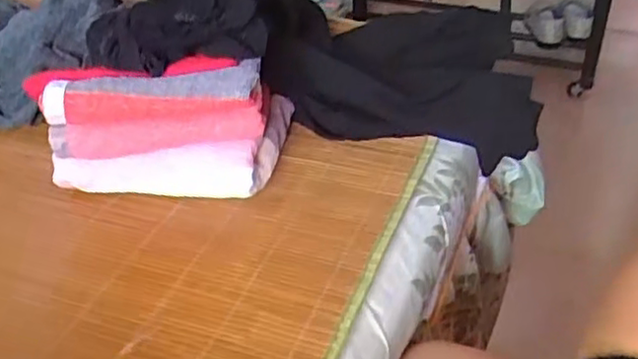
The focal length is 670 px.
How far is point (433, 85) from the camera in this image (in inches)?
28.33

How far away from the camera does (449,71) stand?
734 mm

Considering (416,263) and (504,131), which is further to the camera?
(504,131)

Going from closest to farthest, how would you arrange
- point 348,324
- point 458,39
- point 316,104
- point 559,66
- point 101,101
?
point 348,324 < point 101,101 < point 316,104 < point 458,39 < point 559,66

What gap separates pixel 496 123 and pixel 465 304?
0.679ft

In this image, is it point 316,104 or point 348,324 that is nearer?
point 348,324

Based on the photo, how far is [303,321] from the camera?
0.51 meters

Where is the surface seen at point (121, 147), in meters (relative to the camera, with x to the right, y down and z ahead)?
(-0.177, -0.029, 0.598)

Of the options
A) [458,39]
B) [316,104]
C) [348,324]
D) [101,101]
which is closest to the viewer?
[348,324]

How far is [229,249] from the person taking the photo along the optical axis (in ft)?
1.88

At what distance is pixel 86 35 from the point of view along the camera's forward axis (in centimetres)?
60.9

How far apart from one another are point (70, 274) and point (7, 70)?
286 millimetres

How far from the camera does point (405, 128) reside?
0.70m

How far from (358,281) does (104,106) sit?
26.4 centimetres

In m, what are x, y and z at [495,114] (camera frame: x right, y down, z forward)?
(0.188, -0.069, 0.713)

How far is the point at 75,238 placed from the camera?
592 mm

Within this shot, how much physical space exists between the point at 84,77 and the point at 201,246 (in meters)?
0.18

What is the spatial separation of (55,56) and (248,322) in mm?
302

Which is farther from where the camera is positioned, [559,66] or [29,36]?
[559,66]

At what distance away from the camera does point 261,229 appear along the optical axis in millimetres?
589

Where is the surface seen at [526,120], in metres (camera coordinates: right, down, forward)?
(0.227, -0.064, 0.734)

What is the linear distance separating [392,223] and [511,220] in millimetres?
351

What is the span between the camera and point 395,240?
58.3cm
